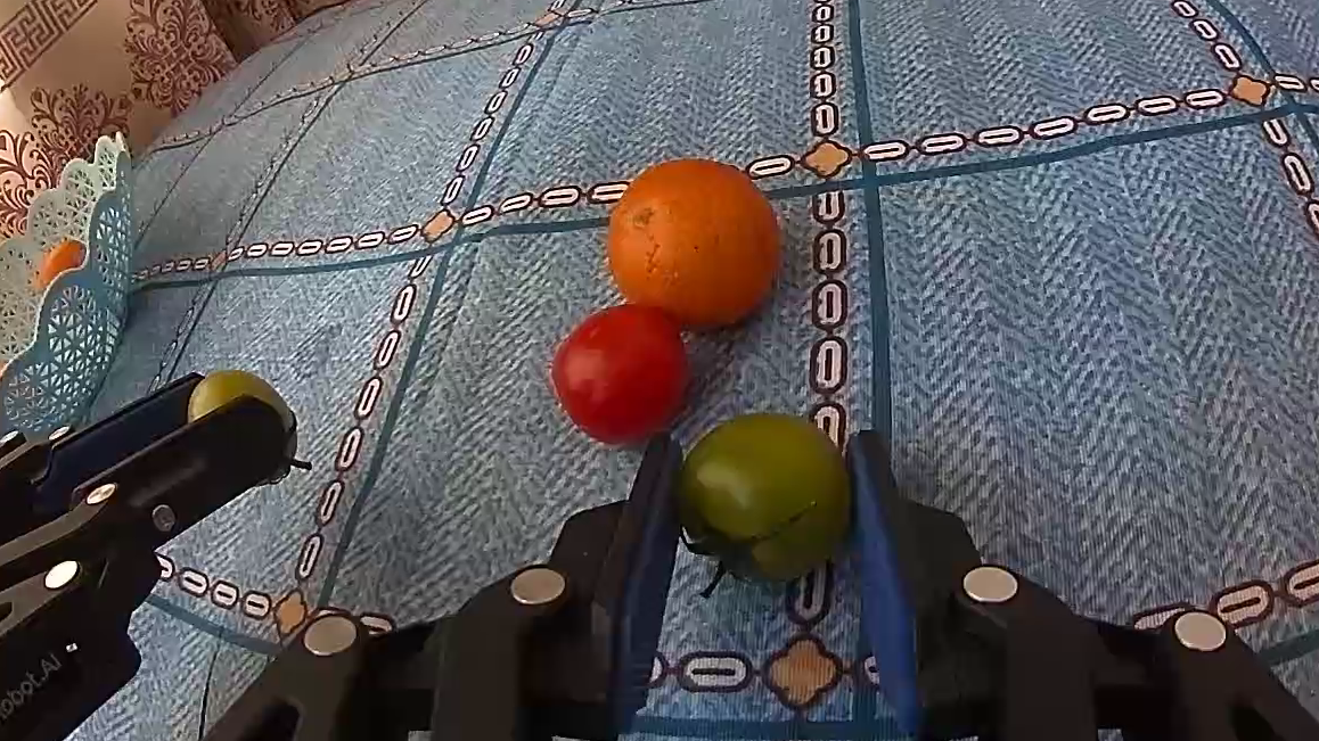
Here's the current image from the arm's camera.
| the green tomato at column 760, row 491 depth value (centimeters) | 10.6 |
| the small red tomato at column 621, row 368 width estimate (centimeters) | 2.7 |
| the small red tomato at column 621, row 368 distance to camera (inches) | 5.3 |
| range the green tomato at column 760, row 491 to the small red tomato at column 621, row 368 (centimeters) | 4.1 |
